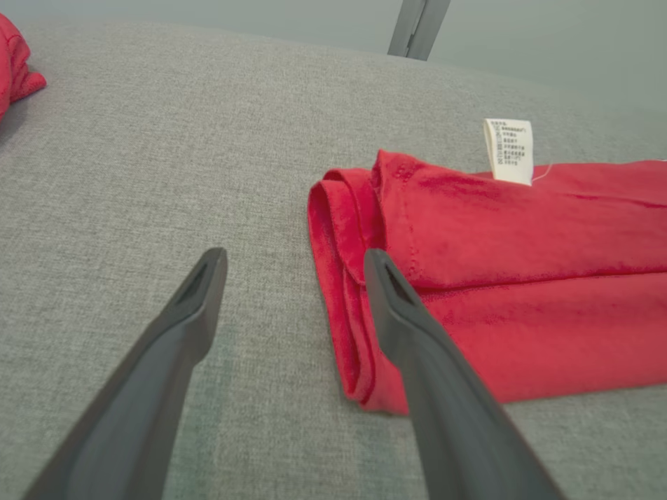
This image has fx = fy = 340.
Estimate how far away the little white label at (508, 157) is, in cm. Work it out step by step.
Physical span ≈ 2.9 cm
Endpoints: (508, 119), (508, 181)
Apparent span = 181 - 119 = 62 px
Depth = focal length * physical span / apparent span = 340 * 2.9 / 62 = 15.9 cm
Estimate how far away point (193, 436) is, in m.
0.107
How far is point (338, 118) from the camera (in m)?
0.224
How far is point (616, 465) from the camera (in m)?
0.113
